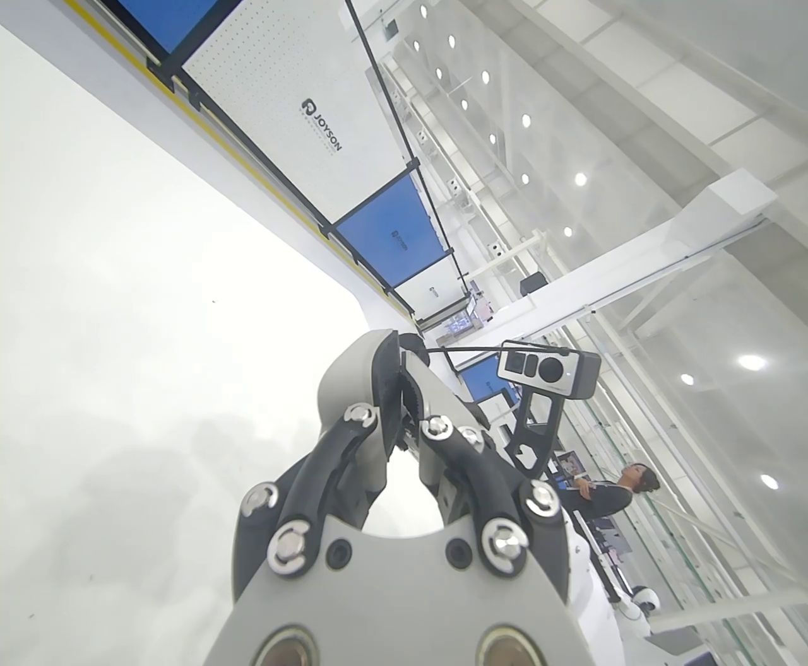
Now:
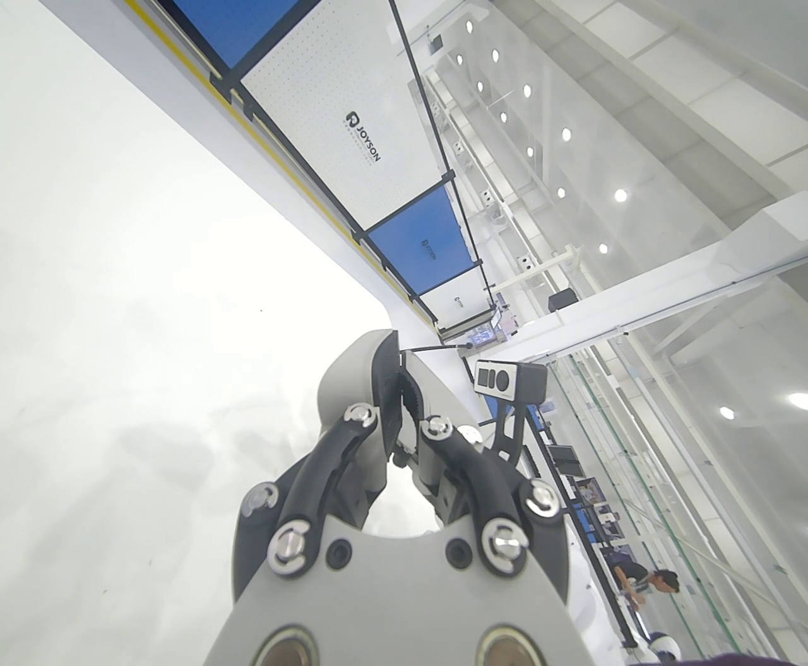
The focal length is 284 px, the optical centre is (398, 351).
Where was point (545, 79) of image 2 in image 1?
[502, 65]
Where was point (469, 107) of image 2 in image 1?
[429, 95]
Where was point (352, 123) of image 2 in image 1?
[309, 111]
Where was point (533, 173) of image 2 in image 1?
[497, 160]
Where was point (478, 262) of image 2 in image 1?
[450, 251]
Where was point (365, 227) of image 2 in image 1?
[332, 220]
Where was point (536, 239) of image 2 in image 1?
[504, 225]
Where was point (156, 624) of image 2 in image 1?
[109, 637]
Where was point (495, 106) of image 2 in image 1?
[455, 93]
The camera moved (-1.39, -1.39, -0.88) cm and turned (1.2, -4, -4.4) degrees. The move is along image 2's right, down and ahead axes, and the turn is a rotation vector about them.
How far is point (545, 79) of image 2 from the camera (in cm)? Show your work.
In image 1: (502, 65)
Lens distortion: small
Without the rotation = (502, 65) rotated by (-1.2, 4, 4.4) degrees = (545, 78)
Shift in y = 78 - 79 = -1 px, too small to triangulate
Estimated depth ≈ 419.4 cm
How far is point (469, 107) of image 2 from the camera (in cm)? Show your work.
In image 1: (429, 95)
Lens distortion: small
Without the rotation = (429, 95) rotated by (-1.2, 4, 4.4) degrees = (468, 106)
Shift in x = 468 - 469 = -1 px, too small to triangulate
Estimated depth ≈ 619.0 cm
